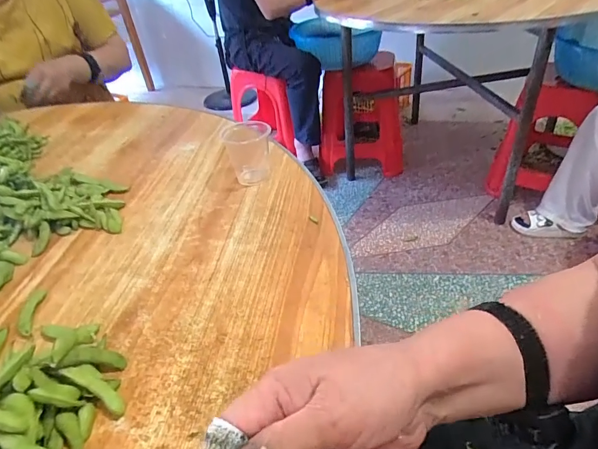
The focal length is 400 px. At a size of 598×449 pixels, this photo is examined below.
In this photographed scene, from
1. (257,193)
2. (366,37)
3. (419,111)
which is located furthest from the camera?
(419,111)

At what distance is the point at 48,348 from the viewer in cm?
34.7

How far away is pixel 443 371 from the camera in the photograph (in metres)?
0.223

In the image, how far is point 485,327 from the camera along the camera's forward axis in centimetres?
25.8

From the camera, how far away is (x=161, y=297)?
38.0 cm

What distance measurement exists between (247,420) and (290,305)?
0.530 feet

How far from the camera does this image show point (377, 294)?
4.188ft

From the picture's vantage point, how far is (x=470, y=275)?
1.294 meters

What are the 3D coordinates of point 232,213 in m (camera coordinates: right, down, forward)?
(-0.081, -0.014, 0.479)

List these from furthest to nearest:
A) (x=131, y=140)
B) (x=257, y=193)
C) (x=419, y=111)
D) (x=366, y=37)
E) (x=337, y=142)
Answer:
(x=419, y=111), (x=337, y=142), (x=366, y=37), (x=131, y=140), (x=257, y=193)

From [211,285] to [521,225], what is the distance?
4.488 feet

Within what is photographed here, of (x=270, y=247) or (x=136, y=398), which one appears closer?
(x=136, y=398)

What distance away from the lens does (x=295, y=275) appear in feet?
1.272

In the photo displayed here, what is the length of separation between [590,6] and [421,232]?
0.796m

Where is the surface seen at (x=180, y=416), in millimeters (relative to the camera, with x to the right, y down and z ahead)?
(-86, 139, 287)

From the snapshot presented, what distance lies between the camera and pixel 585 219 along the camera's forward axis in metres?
1.326

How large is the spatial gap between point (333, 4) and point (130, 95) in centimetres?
166.0

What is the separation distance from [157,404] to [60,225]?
0.291 m

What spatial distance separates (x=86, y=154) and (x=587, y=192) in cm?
141.4

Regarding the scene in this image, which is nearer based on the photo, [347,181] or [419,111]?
[347,181]

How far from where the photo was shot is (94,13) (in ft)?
3.258

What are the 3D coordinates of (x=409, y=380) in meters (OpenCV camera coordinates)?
(0.057, 0.081, 0.207)

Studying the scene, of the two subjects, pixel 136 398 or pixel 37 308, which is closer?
pixel 136 398
